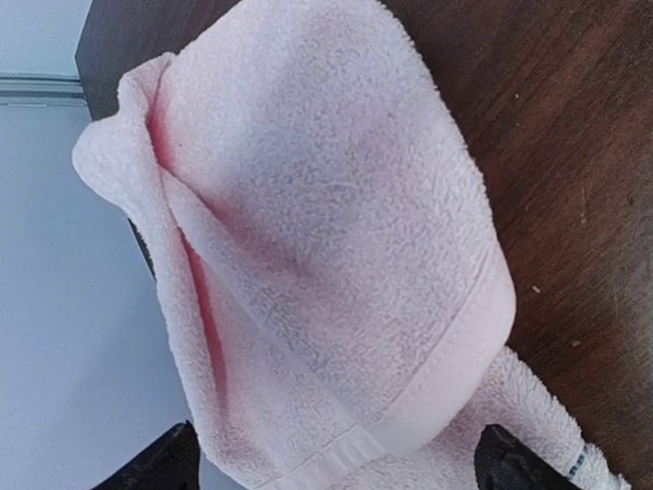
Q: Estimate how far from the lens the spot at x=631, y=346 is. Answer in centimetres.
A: Approximately 7.7 cm.
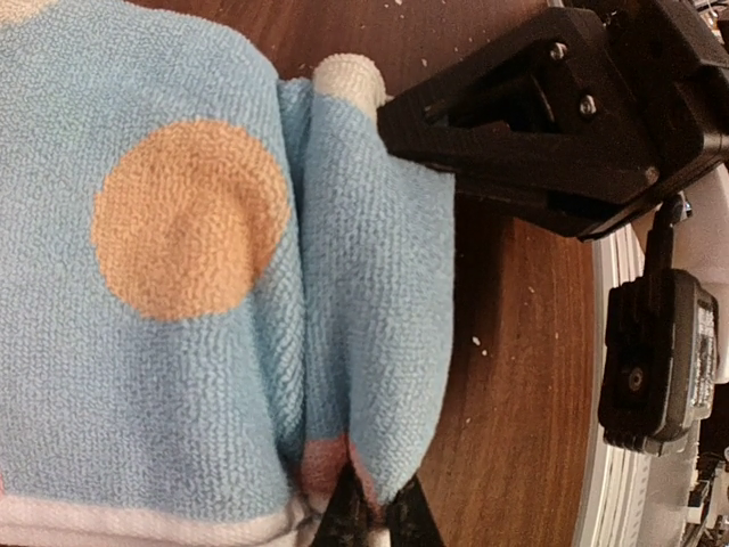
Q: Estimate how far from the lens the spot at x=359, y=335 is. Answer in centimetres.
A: Approximately 8.0 cm.
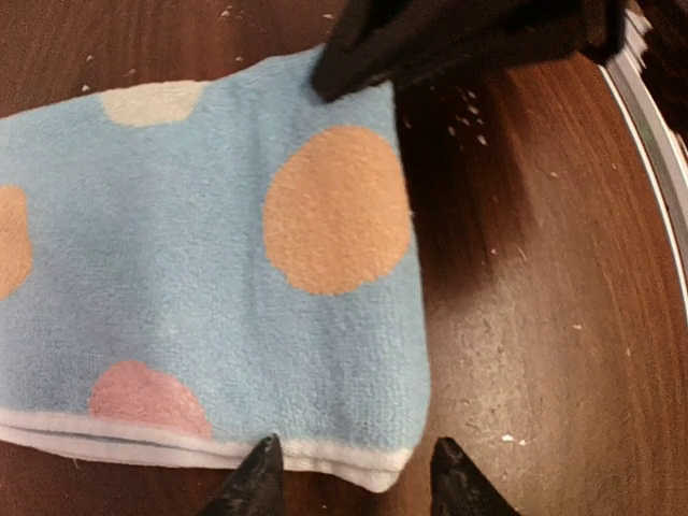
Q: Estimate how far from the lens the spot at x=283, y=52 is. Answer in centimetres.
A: Approximately 13.5 cm.
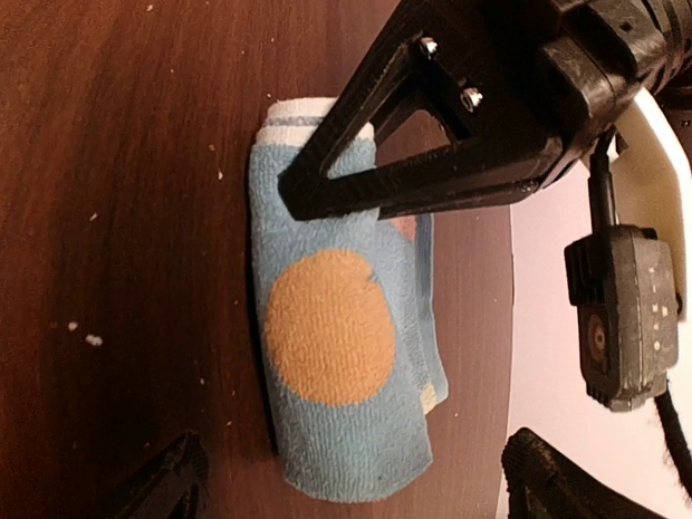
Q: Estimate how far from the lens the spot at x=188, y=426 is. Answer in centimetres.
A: Approximately 10.4 cm.
